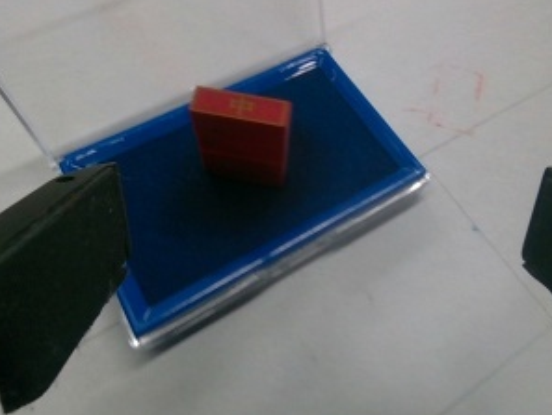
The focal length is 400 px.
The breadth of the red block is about 4 cm.
